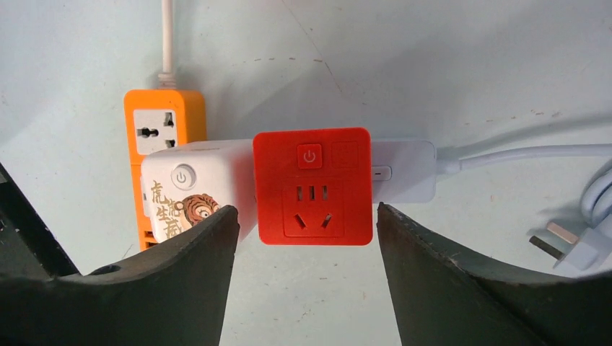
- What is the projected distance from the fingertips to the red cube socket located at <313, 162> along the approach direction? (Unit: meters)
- I'd say 0.019 meters.
